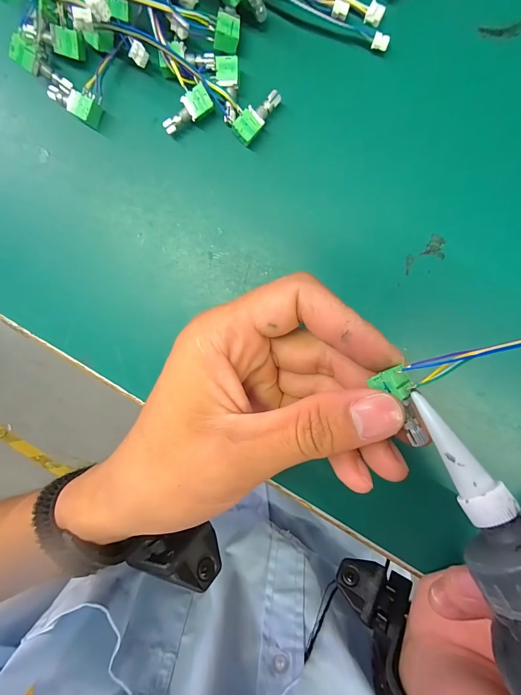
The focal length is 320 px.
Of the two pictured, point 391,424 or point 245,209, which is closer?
point 391,424

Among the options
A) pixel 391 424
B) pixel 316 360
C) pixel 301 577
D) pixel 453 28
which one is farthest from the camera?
pixel 301 577

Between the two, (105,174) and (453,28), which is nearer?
(453,28)

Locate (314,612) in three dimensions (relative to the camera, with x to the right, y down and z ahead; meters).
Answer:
(0.039, 0.191, 0.230)

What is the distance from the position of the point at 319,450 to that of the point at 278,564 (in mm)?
194

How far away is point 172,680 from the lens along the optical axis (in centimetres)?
18.7

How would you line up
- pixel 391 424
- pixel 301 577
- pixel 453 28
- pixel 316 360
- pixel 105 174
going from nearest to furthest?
pixel 391 424
pixel 316 360
pixel 453 28
pixel 301 577
pixel 105 174

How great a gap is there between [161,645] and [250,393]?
0.183 meters

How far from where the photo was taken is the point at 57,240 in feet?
2.075

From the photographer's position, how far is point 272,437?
0.116m

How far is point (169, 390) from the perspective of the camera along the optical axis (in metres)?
0.128

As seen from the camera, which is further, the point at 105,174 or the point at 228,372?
the point at 105,174

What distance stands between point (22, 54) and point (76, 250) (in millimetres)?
576

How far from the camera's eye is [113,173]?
0.682 m

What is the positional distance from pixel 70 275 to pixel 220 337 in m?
0.687

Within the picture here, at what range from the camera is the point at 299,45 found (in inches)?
6.50

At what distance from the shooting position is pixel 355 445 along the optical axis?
0.377ft

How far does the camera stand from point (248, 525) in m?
0.279

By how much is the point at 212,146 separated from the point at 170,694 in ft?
1.019

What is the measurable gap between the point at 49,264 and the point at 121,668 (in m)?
0.662

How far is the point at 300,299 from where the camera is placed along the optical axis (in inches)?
4.84

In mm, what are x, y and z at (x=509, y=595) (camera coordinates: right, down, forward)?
(64, 64, 83)

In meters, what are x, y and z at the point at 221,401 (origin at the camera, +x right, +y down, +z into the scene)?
(-0.015, 0.021, 0.125)
